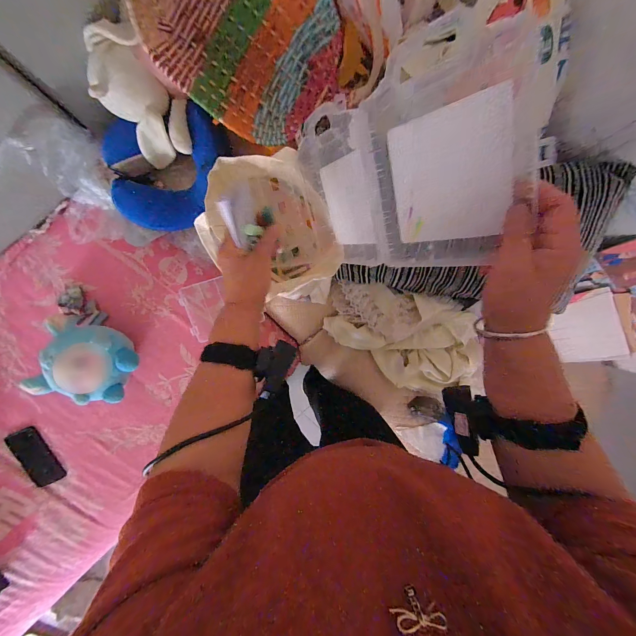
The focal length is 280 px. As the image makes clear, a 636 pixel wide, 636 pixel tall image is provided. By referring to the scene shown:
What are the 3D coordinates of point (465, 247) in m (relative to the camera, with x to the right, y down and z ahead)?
(0.152, -0.073, 0.291)

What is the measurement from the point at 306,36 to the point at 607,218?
0.714 metres

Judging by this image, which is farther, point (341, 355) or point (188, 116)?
point (341, 355)

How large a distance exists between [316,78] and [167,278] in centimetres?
56.4

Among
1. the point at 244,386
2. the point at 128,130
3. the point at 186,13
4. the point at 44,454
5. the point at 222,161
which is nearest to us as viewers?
the point at 244,386

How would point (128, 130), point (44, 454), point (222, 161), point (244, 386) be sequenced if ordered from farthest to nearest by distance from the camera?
point (44, 454), point (128, 130), point (222, 161), point (244, 386)

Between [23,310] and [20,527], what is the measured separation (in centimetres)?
54.5

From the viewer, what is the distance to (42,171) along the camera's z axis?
1.936 feet

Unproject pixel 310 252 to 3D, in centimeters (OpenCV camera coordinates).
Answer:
(-1.4, -11.5, 50.0)

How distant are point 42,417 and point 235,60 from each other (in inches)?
36.65

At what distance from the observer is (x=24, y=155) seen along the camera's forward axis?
1.828 feet

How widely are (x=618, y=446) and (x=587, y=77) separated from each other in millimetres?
1581

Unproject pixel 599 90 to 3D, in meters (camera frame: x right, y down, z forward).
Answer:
(0.511, -0.412, 0.514)

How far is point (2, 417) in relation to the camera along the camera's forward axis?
2.310 ft

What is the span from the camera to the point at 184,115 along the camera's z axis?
0.573m

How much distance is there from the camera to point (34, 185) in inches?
24.02

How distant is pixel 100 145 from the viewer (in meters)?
0.620

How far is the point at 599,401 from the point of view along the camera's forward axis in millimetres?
1206

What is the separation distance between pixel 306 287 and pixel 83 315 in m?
0.545

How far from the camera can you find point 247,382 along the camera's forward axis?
13.13 inches

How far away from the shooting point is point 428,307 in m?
0.707

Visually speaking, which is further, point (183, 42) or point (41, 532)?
point (41, 532)

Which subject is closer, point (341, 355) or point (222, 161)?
point (222, 161)
